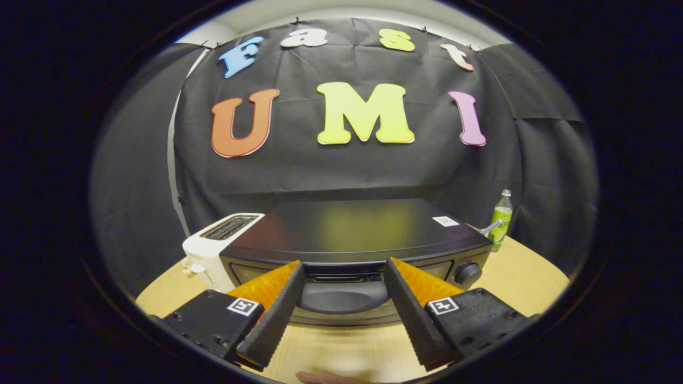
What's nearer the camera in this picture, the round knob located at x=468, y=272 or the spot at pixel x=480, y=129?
the round knob located at x=468, y=272
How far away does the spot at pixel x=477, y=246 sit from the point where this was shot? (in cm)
14.3 cm
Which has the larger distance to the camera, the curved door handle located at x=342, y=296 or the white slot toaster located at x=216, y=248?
the white slot toaster
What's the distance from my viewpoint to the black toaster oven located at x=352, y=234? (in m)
0.204 m
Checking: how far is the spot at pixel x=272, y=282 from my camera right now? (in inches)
4.0 in
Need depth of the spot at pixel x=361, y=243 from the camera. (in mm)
180 mm
